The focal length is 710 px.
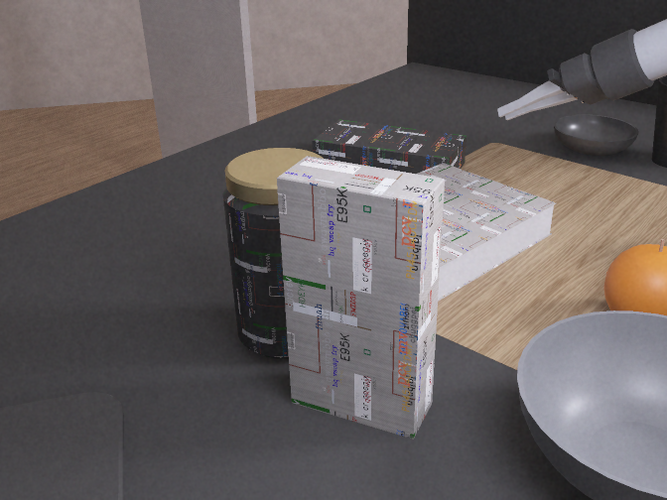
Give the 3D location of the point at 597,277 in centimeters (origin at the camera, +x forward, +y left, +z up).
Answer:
(63.5, -24.0, -2.5)

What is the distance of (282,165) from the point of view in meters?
0.50

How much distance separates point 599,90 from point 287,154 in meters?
0.35

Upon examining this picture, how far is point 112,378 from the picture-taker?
53.0 cm

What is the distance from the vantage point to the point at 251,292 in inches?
20.28

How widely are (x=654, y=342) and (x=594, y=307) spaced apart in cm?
11.3

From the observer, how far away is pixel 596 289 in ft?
2.02

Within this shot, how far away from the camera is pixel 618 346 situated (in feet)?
1.60

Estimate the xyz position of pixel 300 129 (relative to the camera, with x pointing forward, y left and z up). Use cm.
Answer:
(99.7, 4.6, 16.8)

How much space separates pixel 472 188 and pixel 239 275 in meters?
0.31

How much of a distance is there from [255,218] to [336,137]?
399 mm

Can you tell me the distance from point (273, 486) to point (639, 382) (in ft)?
0.84

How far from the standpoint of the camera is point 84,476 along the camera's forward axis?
434mm

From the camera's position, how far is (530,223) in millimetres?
674

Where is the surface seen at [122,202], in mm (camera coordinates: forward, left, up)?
(796, 231, 52)

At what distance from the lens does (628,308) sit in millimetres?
535

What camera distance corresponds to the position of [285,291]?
0.45 meters
